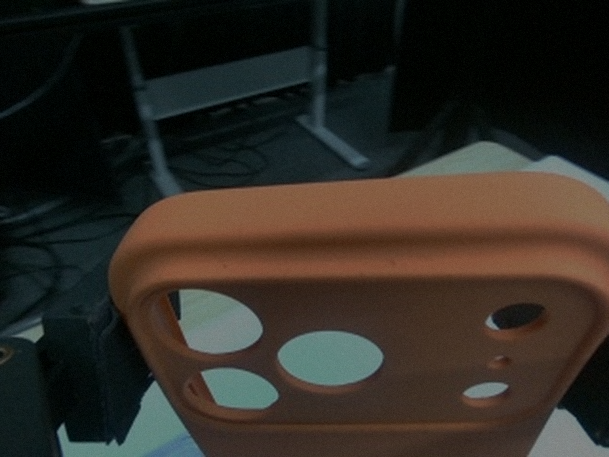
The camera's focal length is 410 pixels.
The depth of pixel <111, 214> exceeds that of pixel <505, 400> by 1.458m.
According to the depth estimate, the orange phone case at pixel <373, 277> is 0.056m from the camera.
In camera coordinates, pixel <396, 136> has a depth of 1.983m.
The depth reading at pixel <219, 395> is 0.311m.
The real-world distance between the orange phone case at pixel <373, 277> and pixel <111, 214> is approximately 1.648m.
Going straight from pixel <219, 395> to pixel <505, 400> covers 0.275m.
